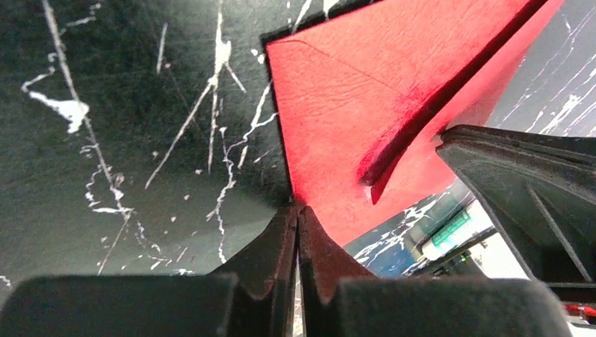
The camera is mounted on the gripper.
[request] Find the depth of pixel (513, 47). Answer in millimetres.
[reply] 132 mm
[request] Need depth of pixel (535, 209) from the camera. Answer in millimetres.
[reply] 156 mm
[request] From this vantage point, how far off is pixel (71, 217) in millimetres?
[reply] 92 mm
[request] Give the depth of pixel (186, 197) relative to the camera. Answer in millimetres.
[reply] 109 mm
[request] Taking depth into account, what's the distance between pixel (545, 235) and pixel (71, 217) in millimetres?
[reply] 182 mm
